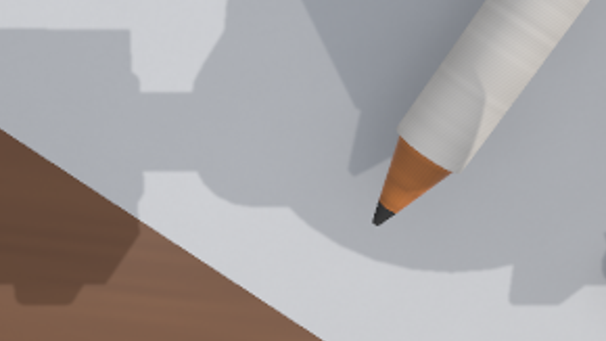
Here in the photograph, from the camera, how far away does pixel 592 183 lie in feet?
0.448

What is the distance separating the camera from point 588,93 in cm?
13.1

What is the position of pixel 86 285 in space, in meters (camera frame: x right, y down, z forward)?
(-0.037, 0.020, 0.138)

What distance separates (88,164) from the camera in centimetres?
12.9

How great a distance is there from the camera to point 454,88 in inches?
4.65

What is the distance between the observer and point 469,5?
124 mm

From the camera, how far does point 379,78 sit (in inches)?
5.03

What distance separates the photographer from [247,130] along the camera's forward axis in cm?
12.9

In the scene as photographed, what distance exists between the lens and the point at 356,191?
0.134 meters

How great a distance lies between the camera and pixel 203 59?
12.5 cm
